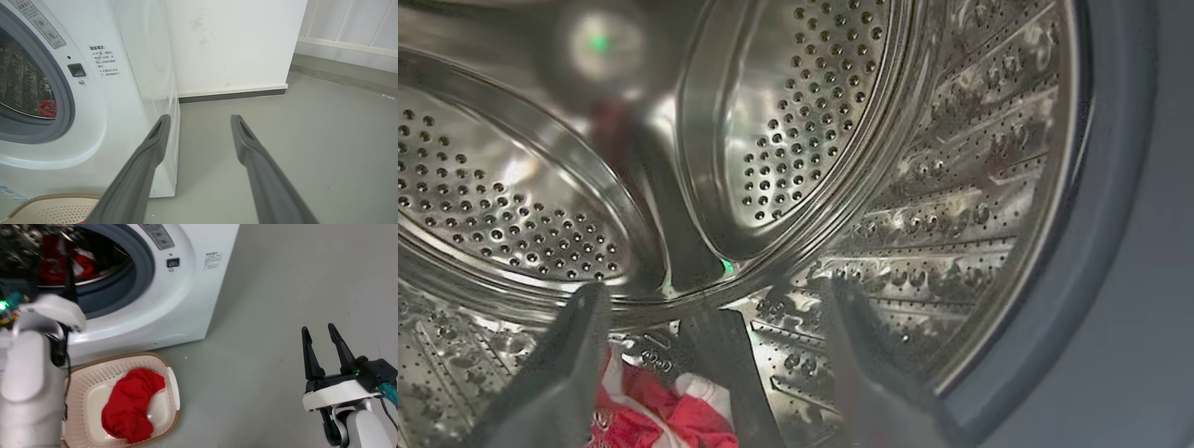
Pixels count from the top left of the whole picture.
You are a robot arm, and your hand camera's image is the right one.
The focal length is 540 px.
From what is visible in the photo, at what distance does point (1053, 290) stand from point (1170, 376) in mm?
56

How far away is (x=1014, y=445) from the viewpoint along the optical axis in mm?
206

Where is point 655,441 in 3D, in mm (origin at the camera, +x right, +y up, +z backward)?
(-73, -113, -264)

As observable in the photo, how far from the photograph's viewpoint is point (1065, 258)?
0.677 ft

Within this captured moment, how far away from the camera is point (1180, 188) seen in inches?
6.07

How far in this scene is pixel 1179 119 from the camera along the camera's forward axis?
0.491 feet

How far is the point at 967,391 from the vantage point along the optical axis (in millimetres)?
235

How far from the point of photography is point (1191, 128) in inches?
5.75

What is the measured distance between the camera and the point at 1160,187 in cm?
16.1

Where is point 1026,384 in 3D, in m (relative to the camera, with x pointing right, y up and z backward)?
(0.087, -0.062, -0.211)

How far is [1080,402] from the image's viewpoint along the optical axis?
0.188 metres
